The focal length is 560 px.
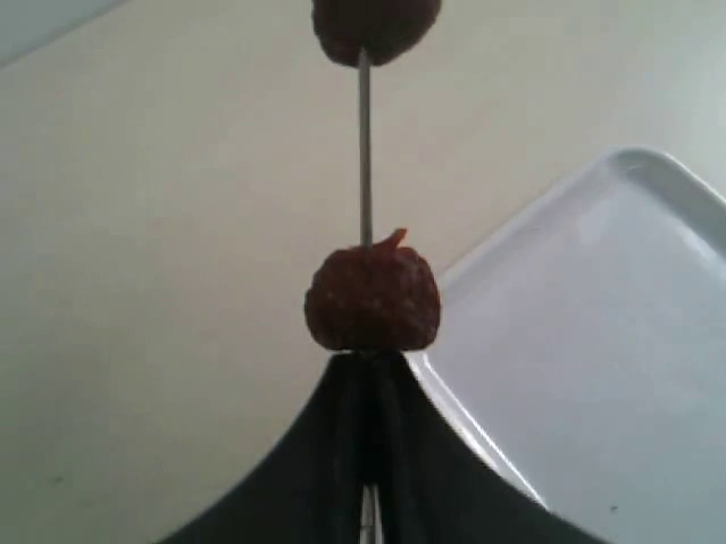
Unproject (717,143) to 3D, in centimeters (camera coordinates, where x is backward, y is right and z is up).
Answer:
(-32.2, 20.4, 7.4)

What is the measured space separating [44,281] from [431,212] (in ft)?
0.66

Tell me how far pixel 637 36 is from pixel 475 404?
0.26m

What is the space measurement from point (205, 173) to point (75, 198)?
0.226 ft

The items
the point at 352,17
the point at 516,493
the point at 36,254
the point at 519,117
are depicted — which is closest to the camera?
the point at 516,493

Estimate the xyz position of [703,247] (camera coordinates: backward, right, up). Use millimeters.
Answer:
(-296, 178, 13)

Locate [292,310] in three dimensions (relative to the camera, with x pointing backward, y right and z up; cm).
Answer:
(-28.2, -3.5, -1.9)

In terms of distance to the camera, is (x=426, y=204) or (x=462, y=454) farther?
(x=426, y=204)

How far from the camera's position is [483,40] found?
346 mm

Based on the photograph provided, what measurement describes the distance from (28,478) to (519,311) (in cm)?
23.8

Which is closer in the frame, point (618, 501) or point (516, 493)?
point (516, 493)

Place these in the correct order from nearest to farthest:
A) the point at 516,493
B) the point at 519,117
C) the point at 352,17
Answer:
the point at 516,493, the point at 352,17, the point at 519,117

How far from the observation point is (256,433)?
0.26m

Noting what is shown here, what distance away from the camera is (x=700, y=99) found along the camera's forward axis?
333 millimetres

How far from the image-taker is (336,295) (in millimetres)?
107

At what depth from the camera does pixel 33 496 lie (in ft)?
0.82

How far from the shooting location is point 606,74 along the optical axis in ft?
1.11

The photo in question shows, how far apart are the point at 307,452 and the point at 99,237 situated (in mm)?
254

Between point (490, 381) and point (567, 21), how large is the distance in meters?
0.24

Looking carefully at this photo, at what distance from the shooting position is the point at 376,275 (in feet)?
0.35

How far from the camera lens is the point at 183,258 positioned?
0.29m

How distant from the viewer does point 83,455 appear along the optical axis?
0.840 feet
